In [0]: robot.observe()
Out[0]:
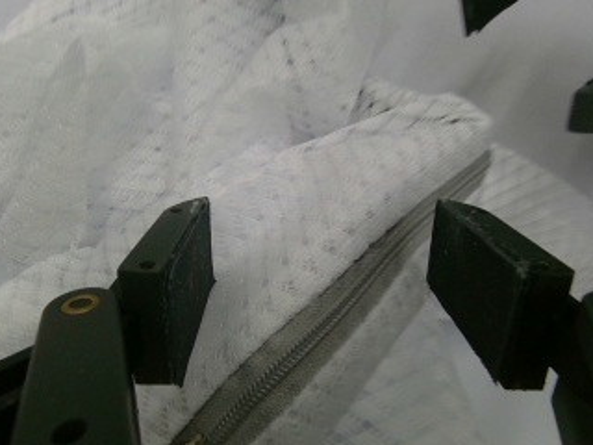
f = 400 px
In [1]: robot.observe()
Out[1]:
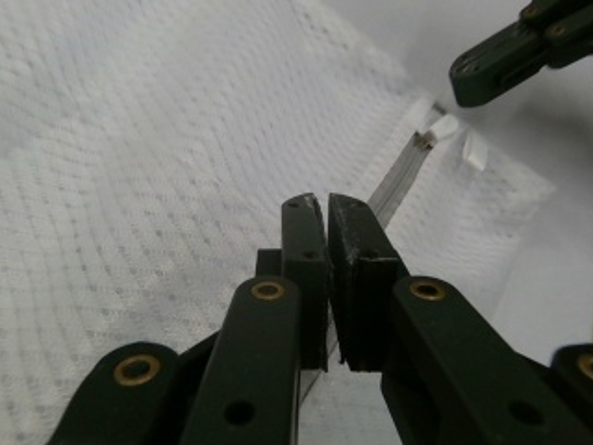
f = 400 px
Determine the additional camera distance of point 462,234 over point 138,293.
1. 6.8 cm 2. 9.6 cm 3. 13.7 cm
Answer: 1
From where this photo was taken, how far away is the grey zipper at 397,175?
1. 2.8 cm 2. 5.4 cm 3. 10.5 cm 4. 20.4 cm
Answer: 4
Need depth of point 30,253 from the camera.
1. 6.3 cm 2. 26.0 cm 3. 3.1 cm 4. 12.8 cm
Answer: 4
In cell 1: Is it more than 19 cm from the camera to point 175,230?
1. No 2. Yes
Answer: 1
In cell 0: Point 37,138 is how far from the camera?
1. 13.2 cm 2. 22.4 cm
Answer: 1
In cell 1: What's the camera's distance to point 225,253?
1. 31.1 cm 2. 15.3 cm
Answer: 2
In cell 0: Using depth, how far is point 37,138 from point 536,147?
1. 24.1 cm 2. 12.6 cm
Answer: 1
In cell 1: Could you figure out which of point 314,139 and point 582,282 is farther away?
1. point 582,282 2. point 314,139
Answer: 1
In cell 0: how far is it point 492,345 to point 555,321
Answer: 1.1 cm
